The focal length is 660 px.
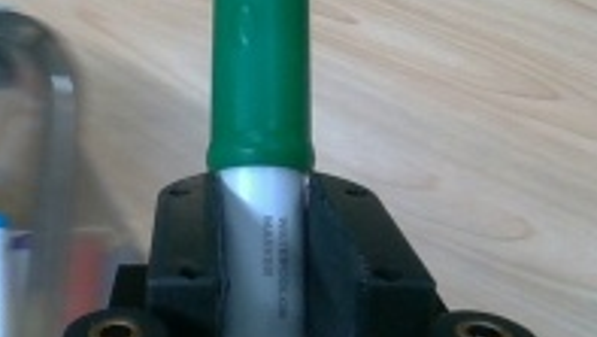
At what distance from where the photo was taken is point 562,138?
0.299 m

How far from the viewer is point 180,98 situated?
328 millimetres

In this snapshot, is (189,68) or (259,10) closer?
(259,10)

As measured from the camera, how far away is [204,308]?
0.076 meters

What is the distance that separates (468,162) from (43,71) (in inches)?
7.32

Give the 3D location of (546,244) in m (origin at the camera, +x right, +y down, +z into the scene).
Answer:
(0.097, 0.031, 0.278)

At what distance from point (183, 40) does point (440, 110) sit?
0.441 feet

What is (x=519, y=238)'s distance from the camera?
28.1 centimetres

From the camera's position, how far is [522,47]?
321 mm

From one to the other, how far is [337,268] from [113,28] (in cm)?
30.1

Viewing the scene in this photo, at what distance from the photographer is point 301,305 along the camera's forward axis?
9.8 centimetres

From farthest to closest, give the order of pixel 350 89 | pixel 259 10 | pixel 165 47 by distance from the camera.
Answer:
pixel 165 47 > pixel 350 89 > pixel 259 10

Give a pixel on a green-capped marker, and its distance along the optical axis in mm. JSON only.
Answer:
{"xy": [262, 68], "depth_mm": 106}

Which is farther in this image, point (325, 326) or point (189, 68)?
point (189, 68)

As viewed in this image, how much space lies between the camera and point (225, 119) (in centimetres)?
10.6

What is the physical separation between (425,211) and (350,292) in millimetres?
214

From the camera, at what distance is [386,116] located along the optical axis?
0.312 m

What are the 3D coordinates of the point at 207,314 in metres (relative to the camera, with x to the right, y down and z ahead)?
(-0.011, 0.017, 0.076)
